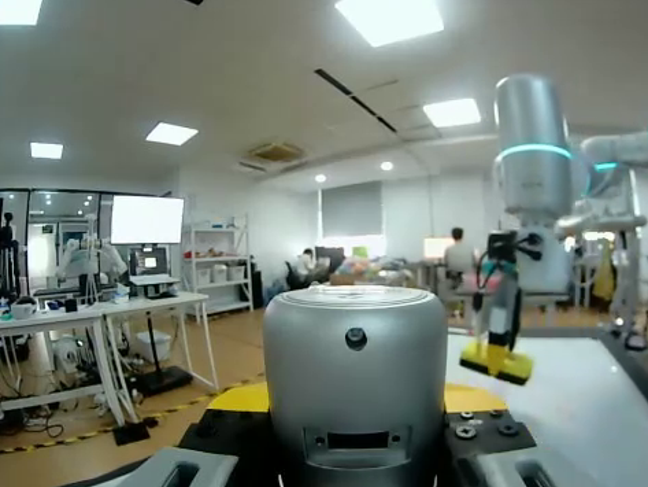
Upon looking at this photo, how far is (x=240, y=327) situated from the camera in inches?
153.81

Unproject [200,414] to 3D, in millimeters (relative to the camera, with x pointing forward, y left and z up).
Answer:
(1543, 851, -1092)

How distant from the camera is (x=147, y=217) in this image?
194.4 cm

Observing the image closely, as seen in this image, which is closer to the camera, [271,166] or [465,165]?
[465,165]

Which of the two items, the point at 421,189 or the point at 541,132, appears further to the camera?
the point at 421,189

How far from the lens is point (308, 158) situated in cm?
486.4

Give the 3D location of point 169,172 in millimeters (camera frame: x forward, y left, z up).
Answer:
(4739, 2899, 1331)

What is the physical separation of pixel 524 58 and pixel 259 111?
110.44 inches

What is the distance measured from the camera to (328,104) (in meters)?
3.014

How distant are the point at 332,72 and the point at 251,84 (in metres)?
0.792

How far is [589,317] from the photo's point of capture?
2559mm

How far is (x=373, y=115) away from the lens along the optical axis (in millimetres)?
3212

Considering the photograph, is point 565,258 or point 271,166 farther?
point 271,166

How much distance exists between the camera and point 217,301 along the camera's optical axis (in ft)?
15.872

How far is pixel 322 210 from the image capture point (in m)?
6.117

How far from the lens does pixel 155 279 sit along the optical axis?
1.884 m

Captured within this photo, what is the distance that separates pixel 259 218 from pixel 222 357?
3.408 m

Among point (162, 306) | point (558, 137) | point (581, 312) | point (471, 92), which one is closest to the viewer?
point (558, 137)

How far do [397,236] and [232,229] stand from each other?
3.056 meters

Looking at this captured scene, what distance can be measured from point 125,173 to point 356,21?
4841 millimetres

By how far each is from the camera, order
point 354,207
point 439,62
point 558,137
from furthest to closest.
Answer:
1. point 354,207
2. point 439,62
3. point 558,137

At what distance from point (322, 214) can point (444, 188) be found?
254.7cm

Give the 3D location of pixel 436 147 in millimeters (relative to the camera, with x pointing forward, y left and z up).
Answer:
(3891, -1614, 1442)
